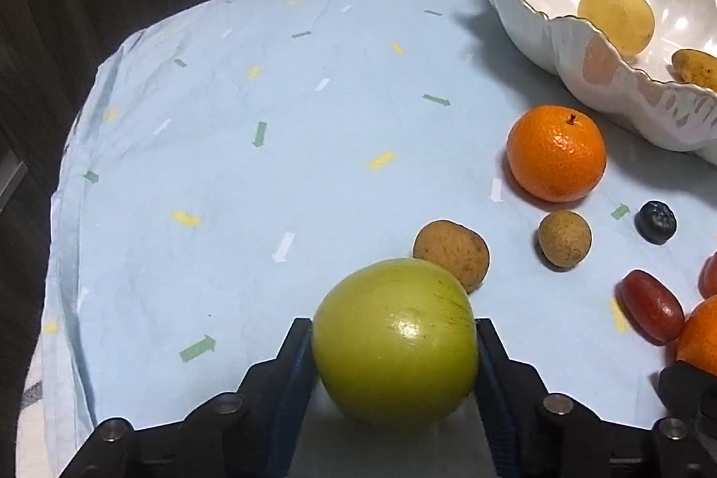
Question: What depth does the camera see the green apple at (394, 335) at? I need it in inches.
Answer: 3.6 inches

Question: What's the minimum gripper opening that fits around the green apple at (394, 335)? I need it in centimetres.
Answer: 4.3 centimetres

